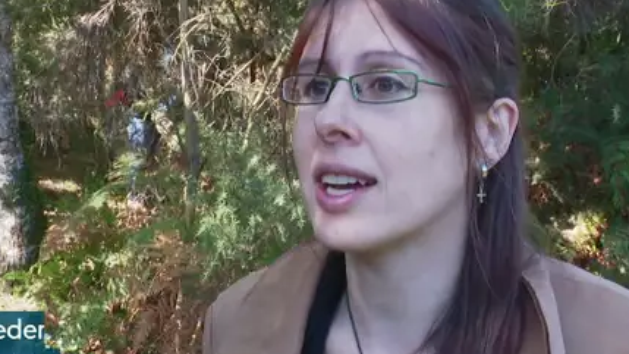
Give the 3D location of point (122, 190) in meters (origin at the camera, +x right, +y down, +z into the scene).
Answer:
(-1.27, 0.09, 5.04)

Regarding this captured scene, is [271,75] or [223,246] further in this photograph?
[271,75]

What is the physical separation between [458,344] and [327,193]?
338mm

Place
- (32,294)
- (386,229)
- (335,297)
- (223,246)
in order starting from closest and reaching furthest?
(386,229) < (335,297) < (223,246) < (32,294)

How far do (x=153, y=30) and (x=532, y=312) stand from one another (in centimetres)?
416

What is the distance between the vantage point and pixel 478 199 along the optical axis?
1.41 m

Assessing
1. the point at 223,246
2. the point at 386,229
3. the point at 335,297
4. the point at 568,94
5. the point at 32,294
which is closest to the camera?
the point at 386,229

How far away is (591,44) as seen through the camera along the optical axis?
16.8ft

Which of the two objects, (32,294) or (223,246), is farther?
(32,294)

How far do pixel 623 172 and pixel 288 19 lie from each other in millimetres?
2163

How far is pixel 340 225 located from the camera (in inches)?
50.3

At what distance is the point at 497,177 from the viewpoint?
145 cm

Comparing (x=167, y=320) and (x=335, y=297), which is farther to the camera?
(x=167, y=320)

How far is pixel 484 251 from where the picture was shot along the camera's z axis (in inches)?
54.9

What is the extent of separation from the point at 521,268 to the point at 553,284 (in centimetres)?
6

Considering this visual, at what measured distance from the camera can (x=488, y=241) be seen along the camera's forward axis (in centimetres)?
141

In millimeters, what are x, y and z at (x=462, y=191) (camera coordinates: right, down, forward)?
(257, 26, 1362)

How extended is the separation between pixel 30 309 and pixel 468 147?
488 cm

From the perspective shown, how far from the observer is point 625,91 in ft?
14.6

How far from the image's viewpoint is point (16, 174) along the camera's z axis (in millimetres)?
6716

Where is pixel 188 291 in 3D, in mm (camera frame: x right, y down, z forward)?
(-674, 611, 4105)

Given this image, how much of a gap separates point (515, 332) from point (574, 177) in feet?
11.8

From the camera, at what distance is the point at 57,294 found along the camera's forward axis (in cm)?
516
